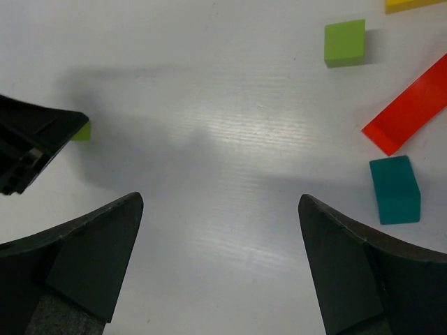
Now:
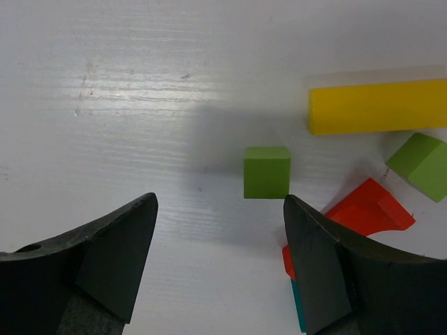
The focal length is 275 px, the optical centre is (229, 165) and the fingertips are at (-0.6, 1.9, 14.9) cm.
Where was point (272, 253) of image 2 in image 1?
[350, 139]
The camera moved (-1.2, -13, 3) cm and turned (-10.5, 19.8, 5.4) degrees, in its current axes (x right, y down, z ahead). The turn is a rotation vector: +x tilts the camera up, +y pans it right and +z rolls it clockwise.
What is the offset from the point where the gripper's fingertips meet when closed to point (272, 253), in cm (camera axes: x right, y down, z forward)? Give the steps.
Same point in image 1: (350, 139)
Lens distortion: small
With the camera's turn undone = (350, 139) rotated by (10.5, -19.8, -5.4) degrees = (245, 84)
Disparity in y = 84 - 253 = -169 px
Pixels from centre = 84 - 165 = -81 px
Depth = (focal length * move down - pixels from centre * move ahead) / disparity = (275 * (-13) - (-81) * 3) / (-169) = (-3575 - (-243)) / (-169) = -3332 / (-169) = 19.7 cm
Right of the camera = (x - centre x) * depth / focal length = (272 - 229) * 19.7 / 275 = 3.1 cm
Down from the camera = (y - centre y) * depth / focal length = (253 - 165) * 19.7 / 275 = 6.3 cm
From the fingertips = (right, down, depth) - fingertips = (3.1, 6.3, 19.7) - (-0.6, 1.9, 14.9) = (3.7, 4.4, 4.8) cm
Between the fingers? no
